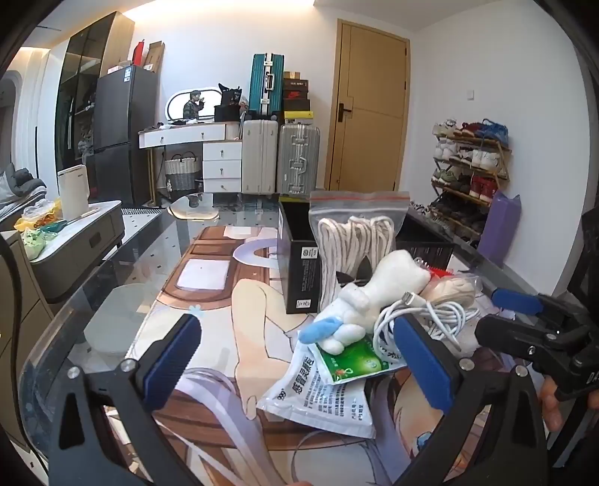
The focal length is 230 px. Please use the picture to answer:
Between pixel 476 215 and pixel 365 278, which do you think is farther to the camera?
pixel 476 215

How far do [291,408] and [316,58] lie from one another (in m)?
2.659

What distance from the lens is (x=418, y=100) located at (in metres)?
1.866

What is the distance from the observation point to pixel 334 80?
191.3cm

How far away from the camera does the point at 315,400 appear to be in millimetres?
112

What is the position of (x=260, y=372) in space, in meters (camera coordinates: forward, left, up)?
(0.144, 0.026, -0.088)

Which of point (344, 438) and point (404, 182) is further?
point (404, 182)

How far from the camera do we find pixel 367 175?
2455 mm

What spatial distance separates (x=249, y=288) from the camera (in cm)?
23.4

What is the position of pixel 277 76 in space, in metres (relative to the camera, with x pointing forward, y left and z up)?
(1.531, 0.167, 1.454)

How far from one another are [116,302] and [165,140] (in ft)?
6.540

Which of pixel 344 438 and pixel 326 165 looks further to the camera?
pixel 326 165

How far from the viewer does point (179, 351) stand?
83 mm

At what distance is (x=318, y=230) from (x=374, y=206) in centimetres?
4.4

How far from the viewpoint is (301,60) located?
1.777m

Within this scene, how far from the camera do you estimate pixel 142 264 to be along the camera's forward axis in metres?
0.257

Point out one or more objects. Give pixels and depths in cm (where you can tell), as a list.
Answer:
- coiled white cable (438,318)
- white plush toy (378,295): 14.3 cm
- open black box (300,262): 18.0 cm
- door (367,108): 208.6 cm
- shoe rack (468,176): 133.4 cm
- glass table (112,284)

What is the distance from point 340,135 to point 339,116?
0.220 metres
